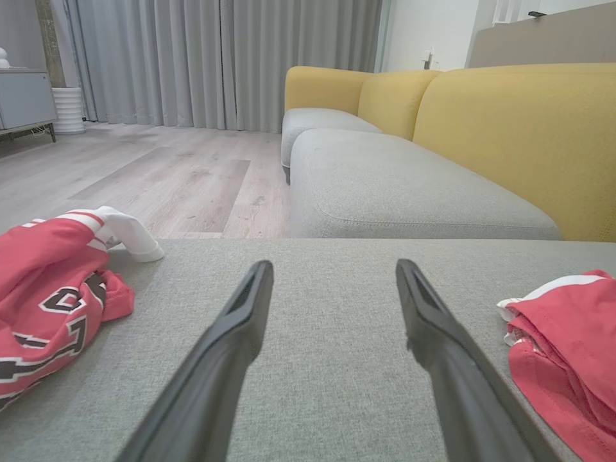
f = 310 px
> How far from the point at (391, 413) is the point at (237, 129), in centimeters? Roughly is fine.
roughly 363 centimeters
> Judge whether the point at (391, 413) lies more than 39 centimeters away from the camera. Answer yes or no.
no
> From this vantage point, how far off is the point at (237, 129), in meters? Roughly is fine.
3.51 meters from the camera.
